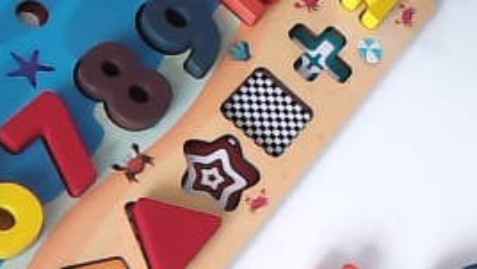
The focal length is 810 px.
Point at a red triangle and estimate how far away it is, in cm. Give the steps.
Position in the image: (171, 234)
Opposite edges: (142, 247), (220, 216)
Span in pixels = √((220 - 142)² + (247 - 216)²) = 84 px
True span ≈ 4.0 cm
Distance = focal length · true span / span in pixels = 810 · 4.0 / 84 = 38.6 cm
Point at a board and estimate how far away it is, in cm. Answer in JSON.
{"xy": [52, 109], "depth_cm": 37.4}
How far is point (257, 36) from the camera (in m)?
0.439
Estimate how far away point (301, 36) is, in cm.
45.0
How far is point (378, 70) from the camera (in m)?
0.462
